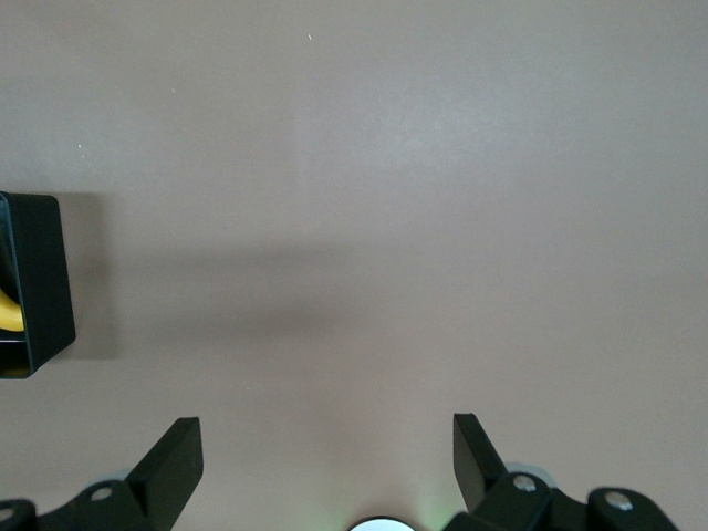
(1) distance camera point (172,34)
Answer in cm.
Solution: 56.6 centimeters
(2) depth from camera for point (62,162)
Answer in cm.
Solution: 60.1 centimeters
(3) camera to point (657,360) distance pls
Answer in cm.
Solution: 64.7 centimeters
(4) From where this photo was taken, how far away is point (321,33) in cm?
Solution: 56.3 centimeters
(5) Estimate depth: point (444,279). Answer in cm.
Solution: 62.8 centimeters
